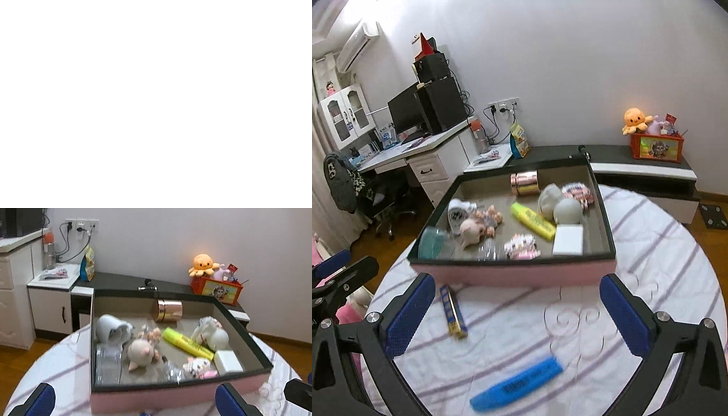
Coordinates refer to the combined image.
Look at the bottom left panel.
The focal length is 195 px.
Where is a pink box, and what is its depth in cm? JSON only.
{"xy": [163, 398], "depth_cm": 22.7}
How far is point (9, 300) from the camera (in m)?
0.968
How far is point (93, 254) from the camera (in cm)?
133.1
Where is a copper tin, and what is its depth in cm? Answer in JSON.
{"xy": [168, 309], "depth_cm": 38.3}
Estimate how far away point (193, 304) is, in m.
0.428
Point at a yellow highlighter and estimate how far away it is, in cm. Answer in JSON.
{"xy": [187, 342], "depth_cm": 33.8}
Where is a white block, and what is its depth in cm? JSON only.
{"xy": [228, 361], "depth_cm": 29.6}
